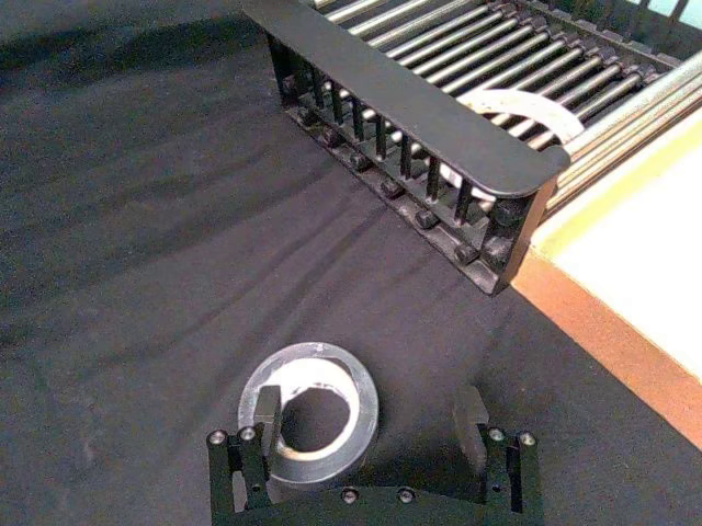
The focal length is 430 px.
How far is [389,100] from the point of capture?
19.1cm

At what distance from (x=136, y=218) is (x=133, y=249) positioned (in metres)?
0.027

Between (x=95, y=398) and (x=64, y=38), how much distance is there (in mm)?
410

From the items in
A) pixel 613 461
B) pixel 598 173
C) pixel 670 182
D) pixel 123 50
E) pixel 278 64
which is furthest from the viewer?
pixel 123 50

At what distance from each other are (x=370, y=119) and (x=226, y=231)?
12.3 centimetres

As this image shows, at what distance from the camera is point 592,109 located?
0.289 metres

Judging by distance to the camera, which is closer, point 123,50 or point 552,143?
point 552,143

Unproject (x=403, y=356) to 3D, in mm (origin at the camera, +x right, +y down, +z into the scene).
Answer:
(24, 43, 214)

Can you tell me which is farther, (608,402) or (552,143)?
(552,143)

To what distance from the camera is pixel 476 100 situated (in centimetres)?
29.3

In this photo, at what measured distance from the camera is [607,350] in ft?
0.636

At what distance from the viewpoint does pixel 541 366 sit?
0.672 feet

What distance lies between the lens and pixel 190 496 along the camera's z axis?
0.615 ft

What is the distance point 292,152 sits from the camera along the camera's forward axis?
12.06 inches

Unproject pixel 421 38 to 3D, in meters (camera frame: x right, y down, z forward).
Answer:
(0.055, -0.188, 0.350)

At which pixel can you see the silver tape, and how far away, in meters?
(310, 410), 0.204 meters

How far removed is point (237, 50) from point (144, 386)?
0.313 m

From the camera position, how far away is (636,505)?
171 millimetres
